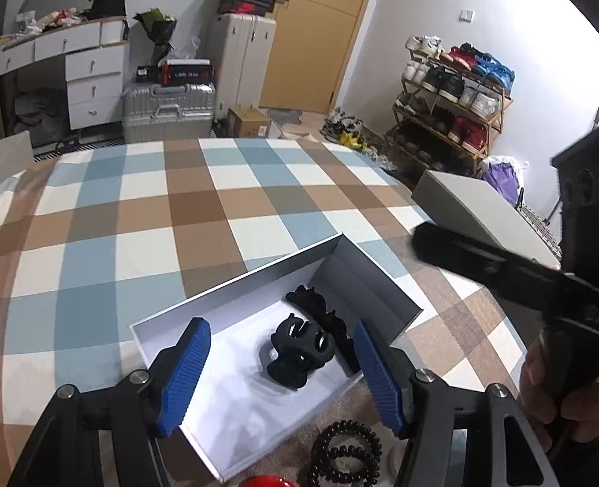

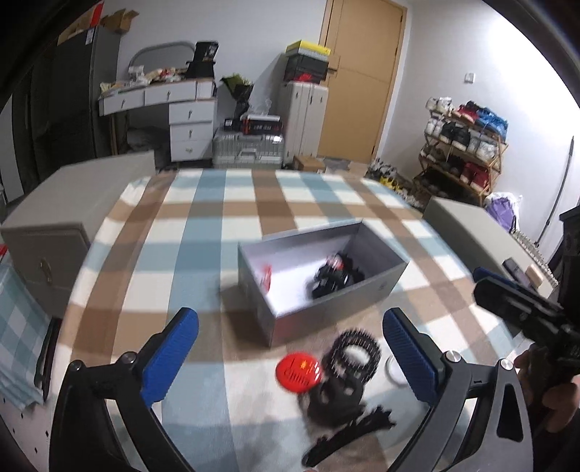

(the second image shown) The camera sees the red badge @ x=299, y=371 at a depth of 187 mm.
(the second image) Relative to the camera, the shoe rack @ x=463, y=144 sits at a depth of 1027 mm.
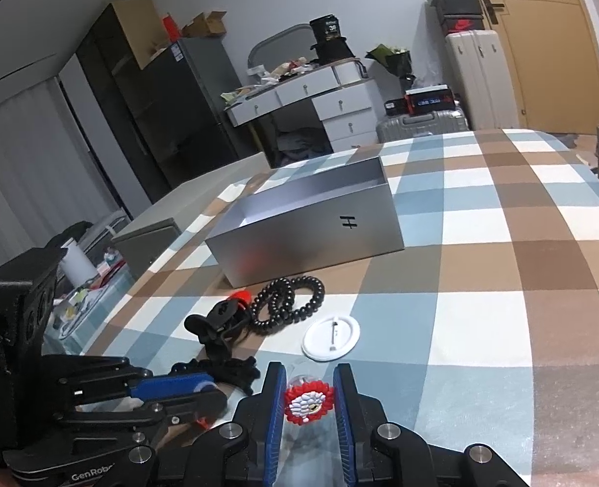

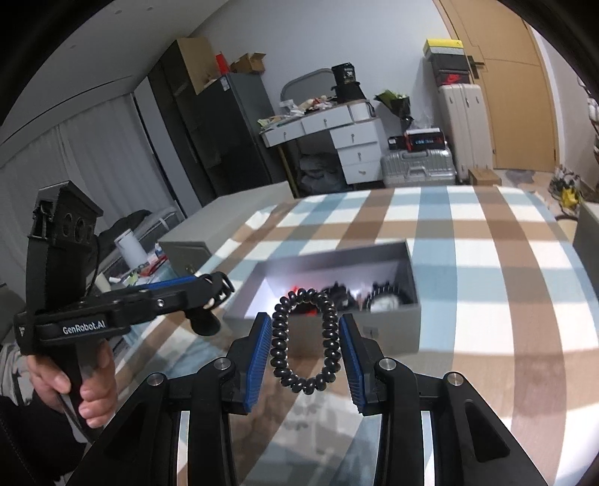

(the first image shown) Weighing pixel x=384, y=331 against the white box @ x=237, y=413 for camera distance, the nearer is the white box @ x=237, y=413.
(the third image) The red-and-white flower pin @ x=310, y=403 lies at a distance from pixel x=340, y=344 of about 86 mm.
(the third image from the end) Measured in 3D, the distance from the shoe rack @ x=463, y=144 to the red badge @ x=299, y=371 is 1626 mm.
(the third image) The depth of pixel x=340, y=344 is 192 mm.
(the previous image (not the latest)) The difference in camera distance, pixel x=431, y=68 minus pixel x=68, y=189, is -1225 mm.
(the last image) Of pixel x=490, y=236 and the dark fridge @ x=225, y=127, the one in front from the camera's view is pixel x=490, y=236.
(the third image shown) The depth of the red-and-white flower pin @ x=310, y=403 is 109 mm.
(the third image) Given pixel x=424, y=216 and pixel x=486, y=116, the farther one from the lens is pixel x=486, y=116.
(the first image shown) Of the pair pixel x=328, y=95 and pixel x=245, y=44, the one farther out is pixel x=328, y=95.
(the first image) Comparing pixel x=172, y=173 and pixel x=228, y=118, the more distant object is pixel x=228, y=118.
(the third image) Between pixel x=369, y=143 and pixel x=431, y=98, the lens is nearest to pixel x=431, y=98.
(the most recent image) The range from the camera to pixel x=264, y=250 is 459 mm.
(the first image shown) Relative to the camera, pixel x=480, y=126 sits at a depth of 1102 mm.
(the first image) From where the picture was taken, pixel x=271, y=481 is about 123 mm away.
